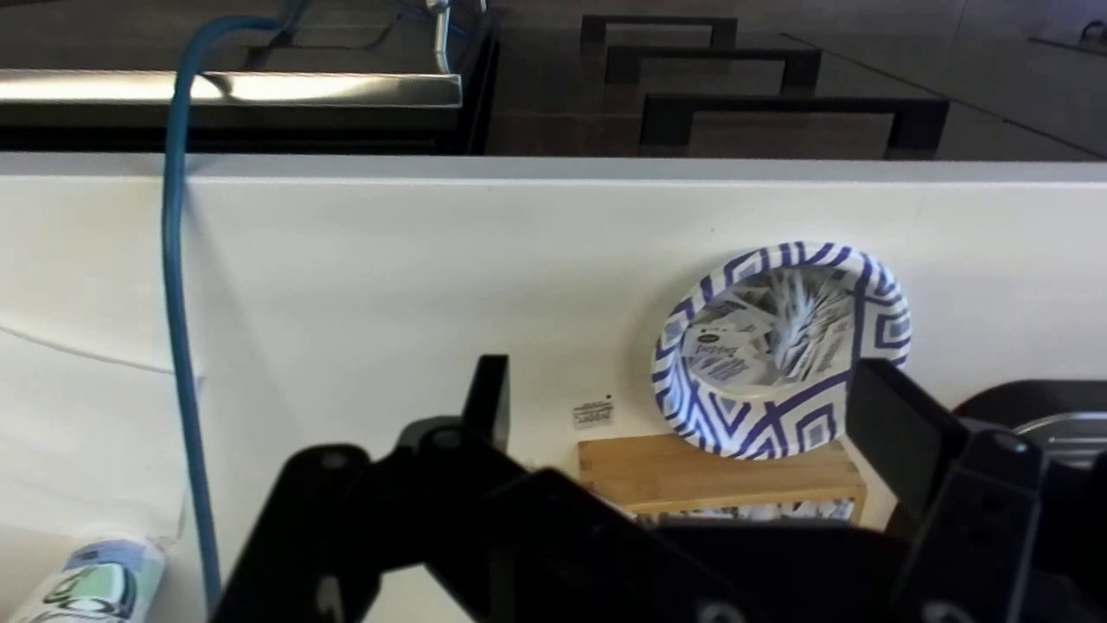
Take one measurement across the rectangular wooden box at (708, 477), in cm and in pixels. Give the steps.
Physical size ≈ 17.5 cm
Endpoints: (579, 473), (863, 482)
Size in pixels = √((863 − 579)² + (482 − 473)²) = 284 px
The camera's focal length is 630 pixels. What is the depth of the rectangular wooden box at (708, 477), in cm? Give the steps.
Depth = focal length × physical size ÷ size in pixels = 630 × 17.5 ÷ 284 = 38.8 cm
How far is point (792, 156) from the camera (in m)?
0.437
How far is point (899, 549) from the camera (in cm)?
9.0
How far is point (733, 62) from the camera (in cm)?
70.9
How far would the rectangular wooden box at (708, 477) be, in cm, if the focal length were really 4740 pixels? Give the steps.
Depth = focal length × physical size ÷ size in pixels = 4740 × 17.5 ÷ 284 = 292.1 cm
